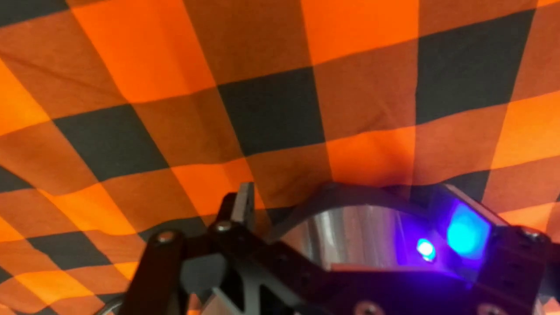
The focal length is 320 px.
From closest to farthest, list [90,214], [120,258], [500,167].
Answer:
[500,167] → [90,214] → [120,258]

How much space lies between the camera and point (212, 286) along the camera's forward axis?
0.12 m

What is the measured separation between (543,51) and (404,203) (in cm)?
8.3

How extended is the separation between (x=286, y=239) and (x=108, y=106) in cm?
10.0

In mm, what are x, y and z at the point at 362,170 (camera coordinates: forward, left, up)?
(161, -41, -6)

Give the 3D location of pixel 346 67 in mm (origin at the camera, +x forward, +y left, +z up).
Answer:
(126, -26, 36)

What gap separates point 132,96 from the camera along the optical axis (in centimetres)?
13.6

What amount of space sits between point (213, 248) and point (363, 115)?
0.272ft

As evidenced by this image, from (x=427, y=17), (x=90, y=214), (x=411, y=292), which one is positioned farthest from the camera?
(x=90, y=214)

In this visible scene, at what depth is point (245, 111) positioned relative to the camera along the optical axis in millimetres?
140

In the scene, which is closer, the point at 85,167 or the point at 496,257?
the point at 496,257

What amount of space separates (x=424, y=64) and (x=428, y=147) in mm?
43

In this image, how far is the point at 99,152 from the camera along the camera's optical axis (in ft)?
0.52

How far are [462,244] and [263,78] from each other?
0.11 m

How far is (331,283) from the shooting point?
8.3 centimetres

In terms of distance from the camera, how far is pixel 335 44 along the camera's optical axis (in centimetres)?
12.0

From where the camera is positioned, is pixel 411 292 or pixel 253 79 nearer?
pixel 411 292

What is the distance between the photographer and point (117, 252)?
215mm

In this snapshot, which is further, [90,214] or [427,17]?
[90,214]

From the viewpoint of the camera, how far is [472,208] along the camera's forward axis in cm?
13.0

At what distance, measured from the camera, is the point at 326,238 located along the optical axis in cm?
14.7

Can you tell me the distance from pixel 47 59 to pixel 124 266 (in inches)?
6.08

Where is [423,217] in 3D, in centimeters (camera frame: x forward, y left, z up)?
(15.1, -6.7, -2.8)
